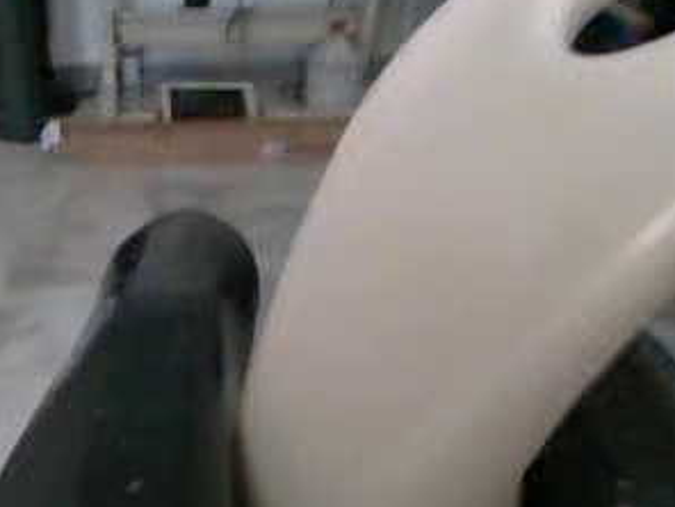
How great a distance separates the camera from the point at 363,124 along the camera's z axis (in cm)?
6.8

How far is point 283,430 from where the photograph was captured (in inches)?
2.53

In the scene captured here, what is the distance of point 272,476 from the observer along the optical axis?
6.5cm

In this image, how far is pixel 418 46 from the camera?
0.225 ft
